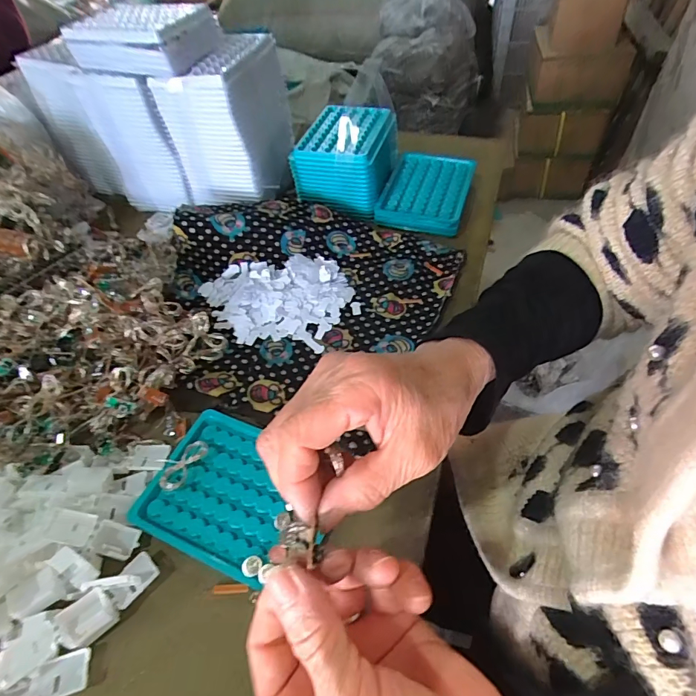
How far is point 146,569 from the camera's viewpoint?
0.27 meters

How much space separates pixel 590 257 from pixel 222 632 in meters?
0.35

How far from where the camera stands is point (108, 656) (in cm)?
24.8

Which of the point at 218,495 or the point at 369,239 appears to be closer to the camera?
the point at 218,495

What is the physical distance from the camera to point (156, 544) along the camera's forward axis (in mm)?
284

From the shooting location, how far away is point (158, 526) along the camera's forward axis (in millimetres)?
289

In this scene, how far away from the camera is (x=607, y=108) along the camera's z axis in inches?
66.86

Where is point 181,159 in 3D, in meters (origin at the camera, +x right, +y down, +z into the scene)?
(-0.185, -0.209, 0.473)

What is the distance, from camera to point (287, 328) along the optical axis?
397 millimetres

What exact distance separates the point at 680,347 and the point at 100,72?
0.53 metres

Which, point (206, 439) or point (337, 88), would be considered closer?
point (206, 439)

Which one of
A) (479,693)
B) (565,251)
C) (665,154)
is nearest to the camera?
(479,693)

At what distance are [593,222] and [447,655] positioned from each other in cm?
28.7

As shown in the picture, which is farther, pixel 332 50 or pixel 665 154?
pixel 332 50

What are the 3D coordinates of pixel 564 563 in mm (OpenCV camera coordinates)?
(135, 134, 266)

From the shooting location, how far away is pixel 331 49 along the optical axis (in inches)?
73.69

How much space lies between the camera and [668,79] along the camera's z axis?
1.24 meters

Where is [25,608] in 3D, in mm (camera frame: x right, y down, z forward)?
(-186, 151, 246)

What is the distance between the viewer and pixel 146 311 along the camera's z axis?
375 millimetres

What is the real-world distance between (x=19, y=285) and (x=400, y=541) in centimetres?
43.5

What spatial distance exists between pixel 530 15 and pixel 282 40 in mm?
1399

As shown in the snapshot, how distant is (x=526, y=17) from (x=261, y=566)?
2.90m

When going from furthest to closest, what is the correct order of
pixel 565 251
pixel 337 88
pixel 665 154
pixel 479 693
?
pixel 337 88, pixel 565 251, pixel 665 154, pixel 479 693
